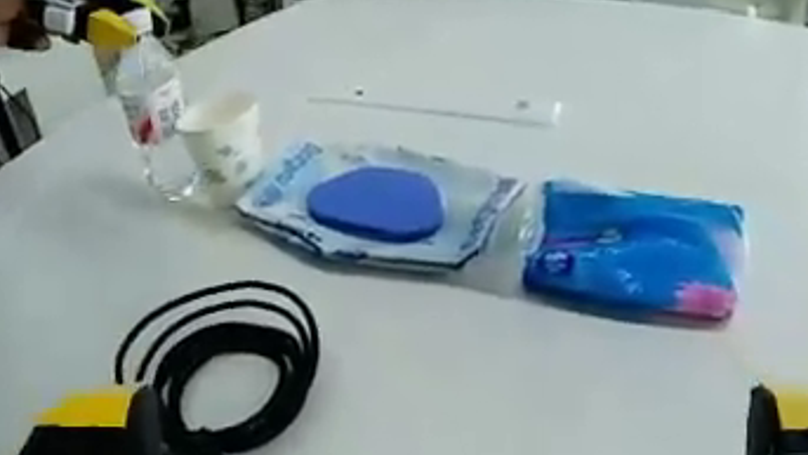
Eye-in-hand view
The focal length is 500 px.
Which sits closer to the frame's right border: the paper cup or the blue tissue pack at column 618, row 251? The blue tissue pack
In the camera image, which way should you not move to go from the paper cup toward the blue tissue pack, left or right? Left
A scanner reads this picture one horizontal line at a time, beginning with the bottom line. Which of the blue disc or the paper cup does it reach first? The blue disc
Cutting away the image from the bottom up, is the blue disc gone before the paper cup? Yes
